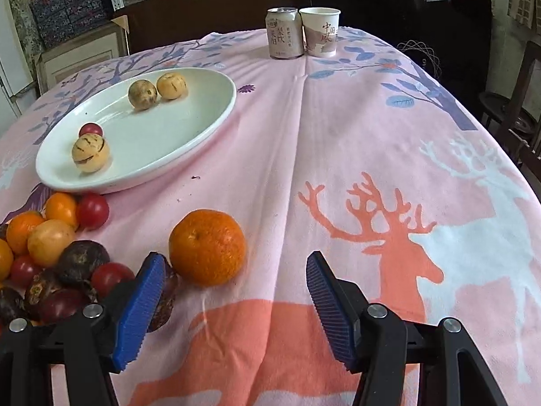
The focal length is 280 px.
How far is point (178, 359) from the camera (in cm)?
13.0
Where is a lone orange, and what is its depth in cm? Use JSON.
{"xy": [207, 247], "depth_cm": 14.7}
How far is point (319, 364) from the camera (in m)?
0.117
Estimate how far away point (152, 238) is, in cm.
20.1
